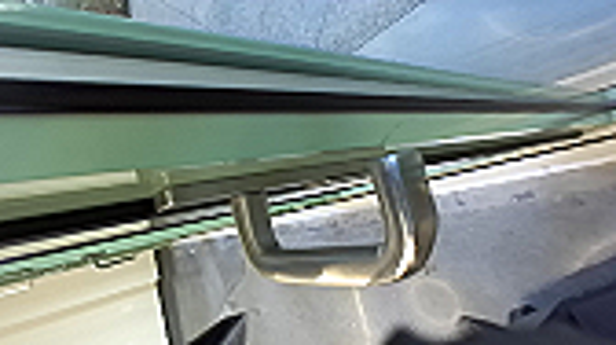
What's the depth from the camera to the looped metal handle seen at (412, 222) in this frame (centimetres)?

12.5

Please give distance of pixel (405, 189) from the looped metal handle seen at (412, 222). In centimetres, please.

1.3

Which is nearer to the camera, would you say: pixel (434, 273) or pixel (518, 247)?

pixel (518, 247)

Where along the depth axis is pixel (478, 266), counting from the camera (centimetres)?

122.2

